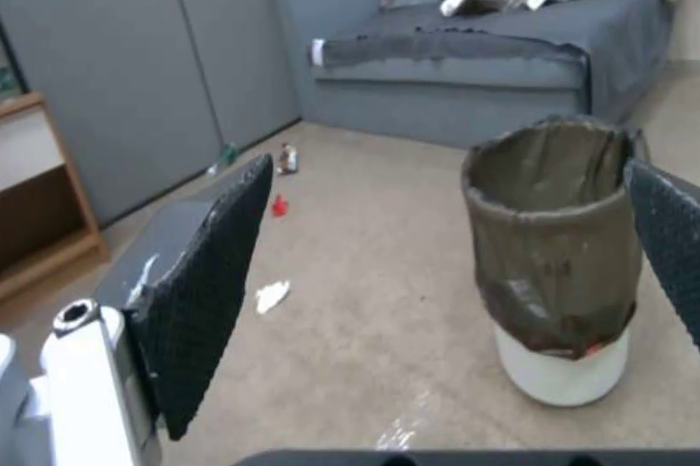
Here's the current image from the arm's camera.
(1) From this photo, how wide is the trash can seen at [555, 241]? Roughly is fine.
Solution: approx. 22 cm
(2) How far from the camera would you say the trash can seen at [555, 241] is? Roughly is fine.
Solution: approx. 52 cm
